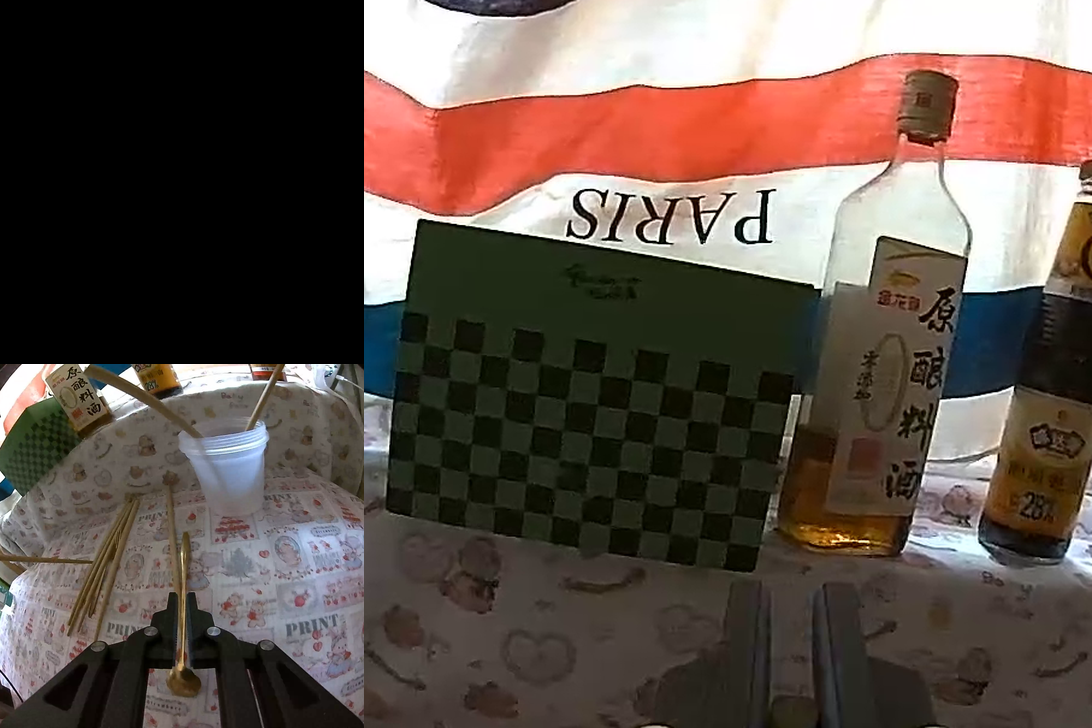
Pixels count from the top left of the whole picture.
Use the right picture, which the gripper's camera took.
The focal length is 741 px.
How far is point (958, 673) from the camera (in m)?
0.379
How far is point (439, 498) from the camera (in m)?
0.302
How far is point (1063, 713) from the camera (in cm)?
39.8
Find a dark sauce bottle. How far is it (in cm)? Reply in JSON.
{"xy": [1063, 378], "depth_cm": 40.7}
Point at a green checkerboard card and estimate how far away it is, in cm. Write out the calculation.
Location: (590, 414)
Edges: (572, 548), (622, 250)
Span in pixels = √((622 − 572)² + (548 − 250)²) = 302 px
Actual span ≈ 13.1 cm
Distance = focal length × actual span ÷ span in pixels = 741 × 13.1 ÷ 302 = 32.1 cm
